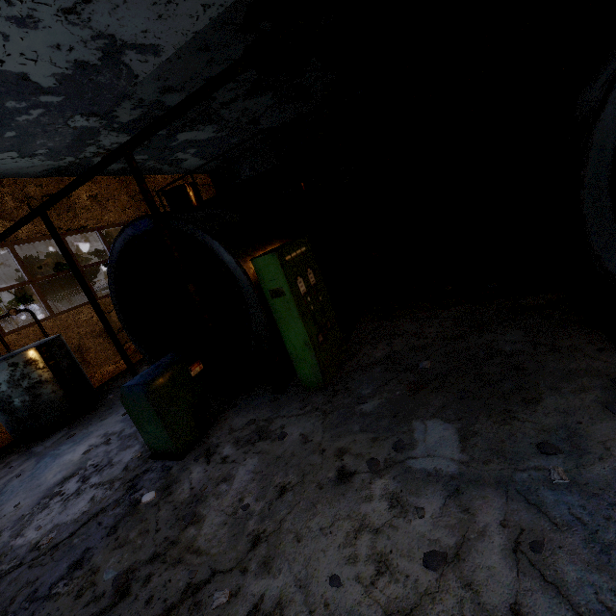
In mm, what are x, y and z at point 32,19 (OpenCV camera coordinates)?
(-4221, -4413, 4715)

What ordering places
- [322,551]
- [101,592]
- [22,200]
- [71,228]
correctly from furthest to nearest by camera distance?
[71,228], [22,200], [101,592], [322,551]

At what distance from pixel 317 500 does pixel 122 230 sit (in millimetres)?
5326

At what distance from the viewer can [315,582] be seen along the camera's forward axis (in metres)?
2.54

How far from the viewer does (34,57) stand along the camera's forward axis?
17.7 ft

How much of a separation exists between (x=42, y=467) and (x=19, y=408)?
7.00ft

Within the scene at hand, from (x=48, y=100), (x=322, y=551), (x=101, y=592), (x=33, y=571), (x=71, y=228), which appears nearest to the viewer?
(x=322, y=551)

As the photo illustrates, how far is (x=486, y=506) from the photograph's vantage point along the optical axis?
8.63 feet

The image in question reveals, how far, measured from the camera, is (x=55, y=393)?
7.79 metres

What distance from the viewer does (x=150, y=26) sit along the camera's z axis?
18.6 feet

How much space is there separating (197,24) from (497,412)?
8.42m

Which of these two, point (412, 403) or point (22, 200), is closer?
point (412, 403)

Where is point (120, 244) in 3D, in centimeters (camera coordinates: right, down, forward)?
(-344, -116, 566)

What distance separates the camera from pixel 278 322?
199 inches

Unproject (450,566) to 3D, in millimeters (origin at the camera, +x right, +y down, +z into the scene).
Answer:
(1079, 1950, 2324)

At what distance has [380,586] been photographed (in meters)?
2.36

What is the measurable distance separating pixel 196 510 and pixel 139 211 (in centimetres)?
1284

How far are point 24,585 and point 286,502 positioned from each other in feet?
10.6

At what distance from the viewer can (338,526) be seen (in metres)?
2.93

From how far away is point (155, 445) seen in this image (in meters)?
5.00

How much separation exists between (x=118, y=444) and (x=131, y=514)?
7.82 feet

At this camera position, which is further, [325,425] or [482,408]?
[325,425]
